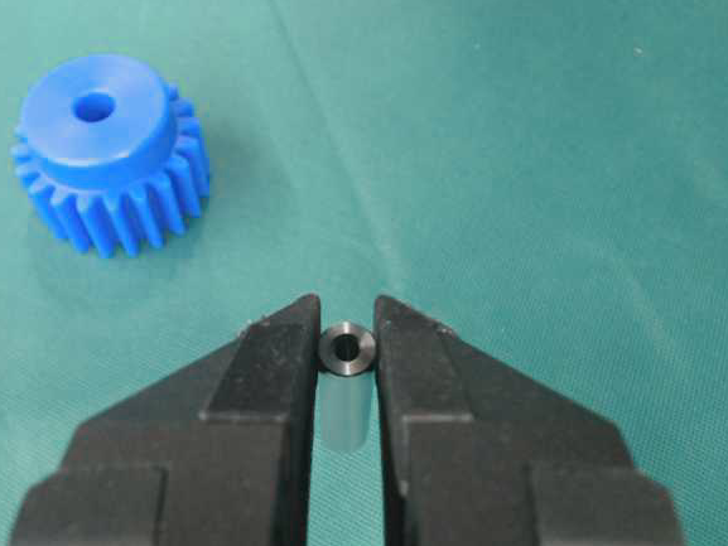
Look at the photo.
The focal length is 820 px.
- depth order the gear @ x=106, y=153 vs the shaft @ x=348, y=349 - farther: gear
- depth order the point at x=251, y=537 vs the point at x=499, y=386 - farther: point at x=499, y=386
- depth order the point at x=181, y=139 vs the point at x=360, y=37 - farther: point at x=360, y=37
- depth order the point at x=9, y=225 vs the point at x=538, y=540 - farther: point at x=9, y=225
